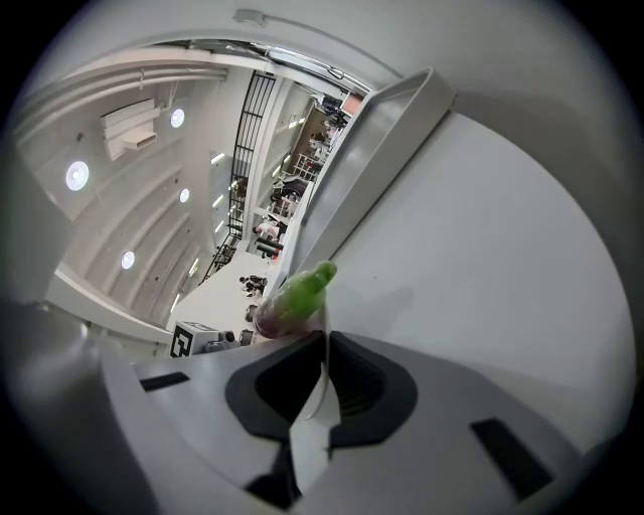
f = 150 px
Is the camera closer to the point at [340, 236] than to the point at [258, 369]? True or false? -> False
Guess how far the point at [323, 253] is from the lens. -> Looks like 19.9 centimeters.
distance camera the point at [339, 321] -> Somewhere near 14.4 centimeters.
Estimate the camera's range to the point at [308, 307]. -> Depth: 10.8 centimeters.
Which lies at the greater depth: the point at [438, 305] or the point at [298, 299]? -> The point at [298, 299] is further away.
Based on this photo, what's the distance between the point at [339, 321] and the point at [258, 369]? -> Looks like 10.1 centimeters.
